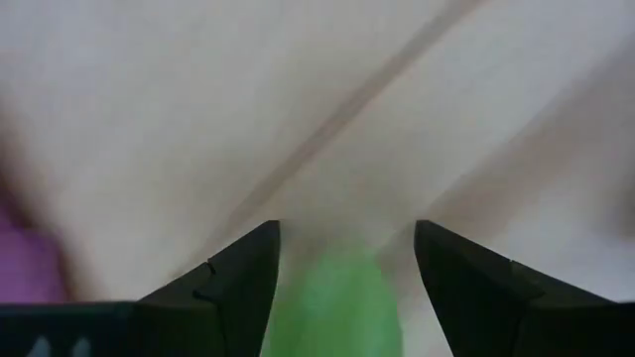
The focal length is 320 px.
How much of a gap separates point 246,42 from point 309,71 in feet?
0.070

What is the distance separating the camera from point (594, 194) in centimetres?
11.2

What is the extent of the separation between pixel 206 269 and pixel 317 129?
0.184 ft

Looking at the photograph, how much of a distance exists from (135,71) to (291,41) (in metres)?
0.051

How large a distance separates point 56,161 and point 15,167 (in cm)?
1.4

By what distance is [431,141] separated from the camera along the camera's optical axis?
10.7cm

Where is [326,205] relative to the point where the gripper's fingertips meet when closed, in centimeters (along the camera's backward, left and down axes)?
(-0.2, 0.8, -1.1)

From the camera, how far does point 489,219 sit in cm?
11.4

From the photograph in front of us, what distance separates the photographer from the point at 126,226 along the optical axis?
0.113 m

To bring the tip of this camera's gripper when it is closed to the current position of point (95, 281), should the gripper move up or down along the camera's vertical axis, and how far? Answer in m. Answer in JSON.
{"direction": "down", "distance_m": 0.018}

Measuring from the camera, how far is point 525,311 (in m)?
0.057

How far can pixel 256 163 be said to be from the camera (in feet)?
0.356

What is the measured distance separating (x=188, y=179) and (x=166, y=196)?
0.010 meters

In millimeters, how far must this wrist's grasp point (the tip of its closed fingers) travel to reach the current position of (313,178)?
24

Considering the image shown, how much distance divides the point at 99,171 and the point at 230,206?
1.81 inches

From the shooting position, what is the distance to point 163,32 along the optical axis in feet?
0.324

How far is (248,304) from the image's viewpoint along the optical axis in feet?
0.245

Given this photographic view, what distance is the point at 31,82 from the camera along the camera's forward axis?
102mm

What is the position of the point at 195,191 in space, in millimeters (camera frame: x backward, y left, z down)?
(-111, 43, 4)

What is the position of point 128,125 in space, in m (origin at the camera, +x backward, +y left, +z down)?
(-0.105, 0.063, -0.019)

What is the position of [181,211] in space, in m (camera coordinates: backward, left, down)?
(-0.112, 0.049, 0.011)

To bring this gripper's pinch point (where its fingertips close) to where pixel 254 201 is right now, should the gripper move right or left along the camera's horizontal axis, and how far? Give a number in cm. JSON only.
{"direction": "left", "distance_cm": 3.3}
